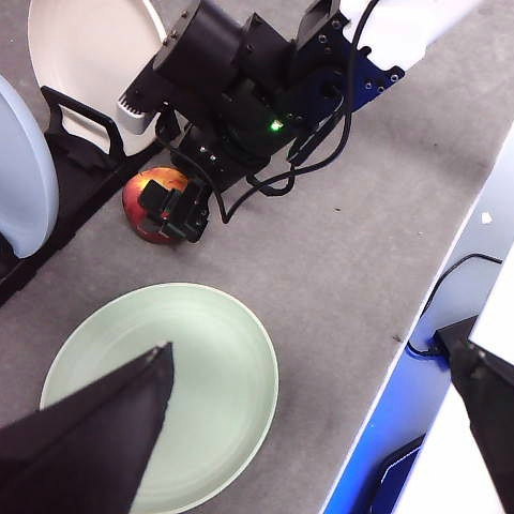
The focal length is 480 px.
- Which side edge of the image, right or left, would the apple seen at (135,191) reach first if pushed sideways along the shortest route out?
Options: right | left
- left
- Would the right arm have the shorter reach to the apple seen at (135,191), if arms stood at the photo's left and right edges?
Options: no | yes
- no
